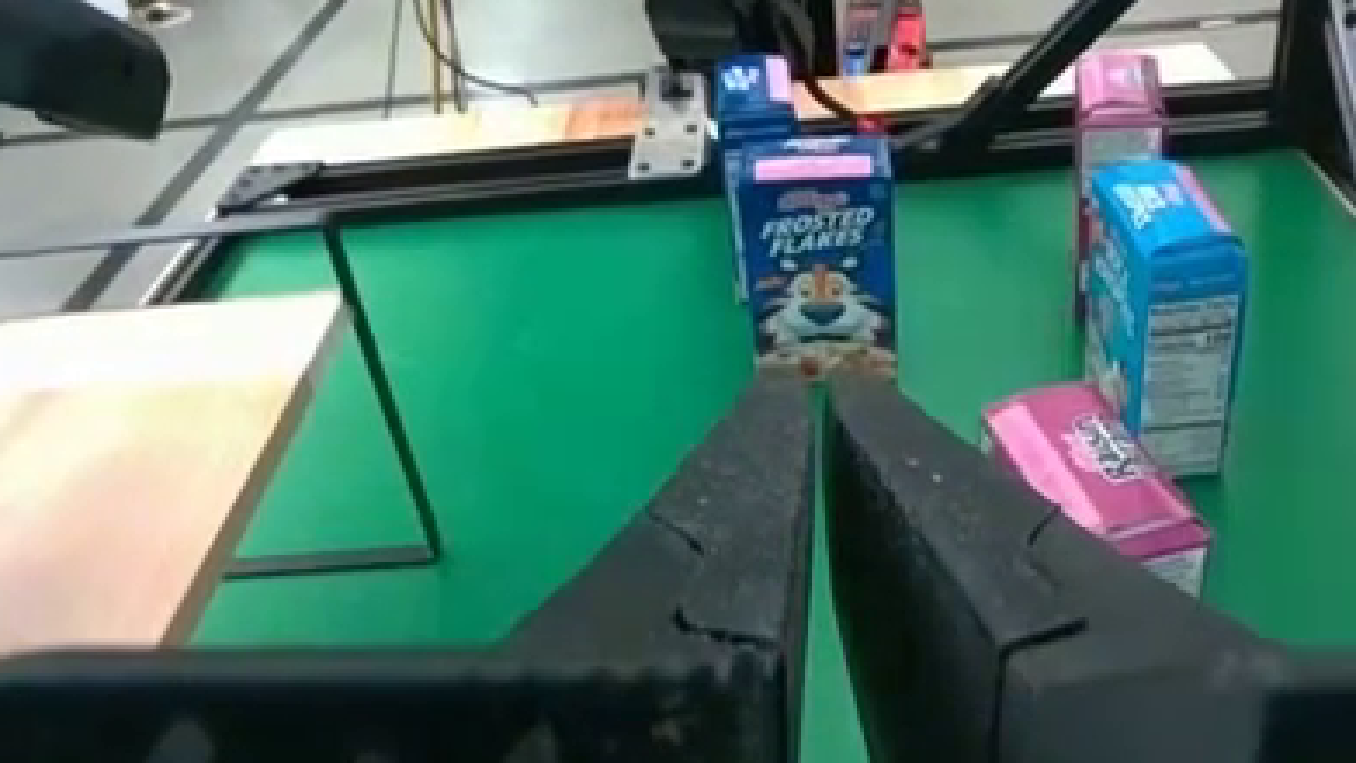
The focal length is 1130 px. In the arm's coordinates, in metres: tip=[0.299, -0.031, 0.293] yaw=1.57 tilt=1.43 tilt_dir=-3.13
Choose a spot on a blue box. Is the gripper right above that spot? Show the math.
Blue box: pixel (816, 189)
Going straight down, the gripper lands: below the picture
Offset right in the picture ≈ 0.019 m
Offset up in the picture ≈ 0.380 m
Picture right, in the arm's axes = (cos(yaw), sin(yaw)) = (cos(1.57), sin(1.57)) = (0.001, 1.000)
Picture up, in the arm's axes = (-sin(yaw), cos(yaw)) = (-1.000, 0.001)
Move = offset right × picture right + offset up × picture up = 0.019 × (0.001, 1.000) + 0.380 × (-1.000, 0.001) = (-0.380, 0.019) m
New position = tip + move = (0.299, -0.031) + (-0.380, 0.019) = (-0.081, -0.012) m
Distance to move = √((-0.380)² + 0.019²) = 0.380 m
Lined up (within 0.02 m)? 0.380 ≥ 0.02, so no
